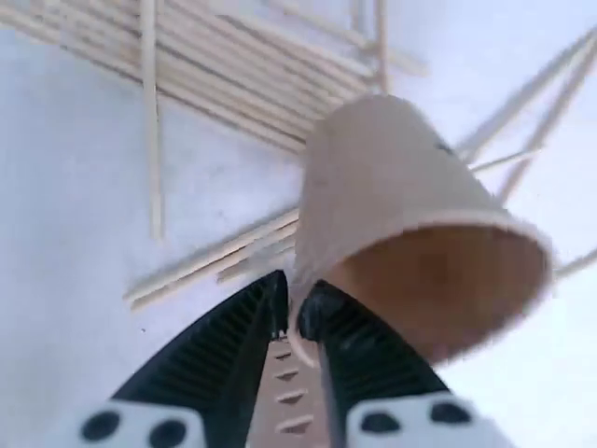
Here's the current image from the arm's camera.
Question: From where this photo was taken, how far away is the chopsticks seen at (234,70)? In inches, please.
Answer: roughly 8.1 inches

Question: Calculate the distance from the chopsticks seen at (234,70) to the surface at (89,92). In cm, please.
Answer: roughly 7.0 centimeters

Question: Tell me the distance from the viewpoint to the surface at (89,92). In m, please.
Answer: roughly 0.201 meters

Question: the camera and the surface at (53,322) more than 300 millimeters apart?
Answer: no

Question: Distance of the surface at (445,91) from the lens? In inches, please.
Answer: roughly 8.8 inches

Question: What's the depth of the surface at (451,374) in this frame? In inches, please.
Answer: roughly 10.9 inches

